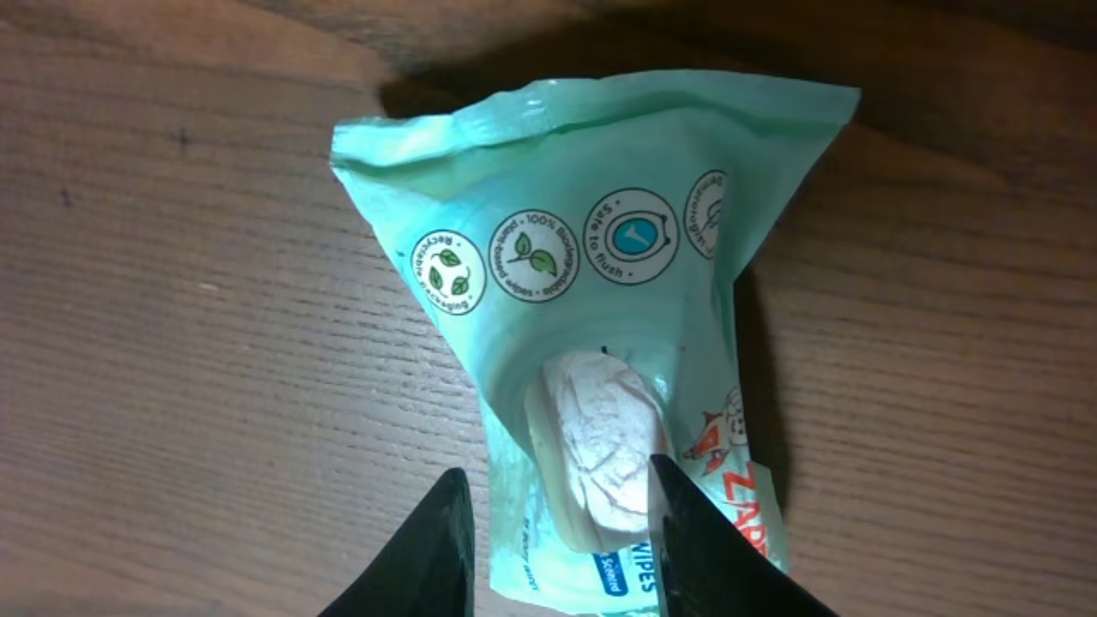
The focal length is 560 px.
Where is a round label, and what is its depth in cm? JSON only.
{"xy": [535, 245], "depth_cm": 8.8}
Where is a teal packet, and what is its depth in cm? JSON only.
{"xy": [573, 204], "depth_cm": 8.5}
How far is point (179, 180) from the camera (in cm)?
12.5
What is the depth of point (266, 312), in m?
0.137
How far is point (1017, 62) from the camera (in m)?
0.092
